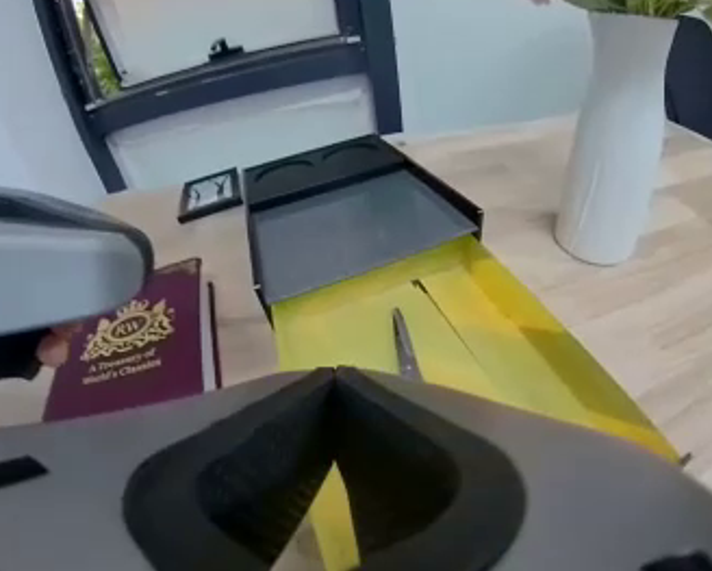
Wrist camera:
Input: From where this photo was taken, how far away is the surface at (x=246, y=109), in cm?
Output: 84.5 centimeters.
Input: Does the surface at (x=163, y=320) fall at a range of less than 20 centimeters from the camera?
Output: No.
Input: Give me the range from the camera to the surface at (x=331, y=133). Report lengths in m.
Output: 0.942 meters.
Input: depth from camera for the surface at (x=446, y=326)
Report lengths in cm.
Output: 28.7 centimeters.
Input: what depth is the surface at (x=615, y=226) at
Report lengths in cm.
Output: 27.5 centimeters.
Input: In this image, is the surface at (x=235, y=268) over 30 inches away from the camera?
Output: No.
